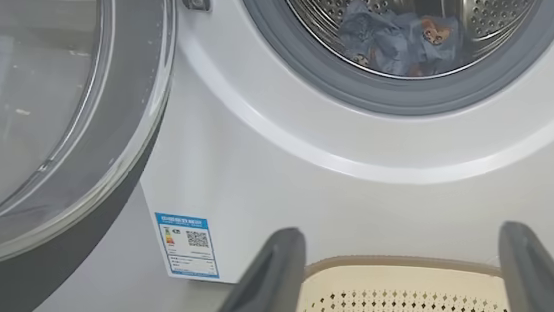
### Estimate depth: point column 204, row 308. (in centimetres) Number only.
68.7

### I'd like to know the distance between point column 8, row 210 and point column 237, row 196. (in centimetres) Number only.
27.4

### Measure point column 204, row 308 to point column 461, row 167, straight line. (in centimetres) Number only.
39.0

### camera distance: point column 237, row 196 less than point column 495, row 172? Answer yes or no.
no

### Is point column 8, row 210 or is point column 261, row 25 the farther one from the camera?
point column 261, row 25

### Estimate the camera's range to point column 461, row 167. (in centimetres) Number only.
50.2

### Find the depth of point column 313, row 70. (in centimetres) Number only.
50.5

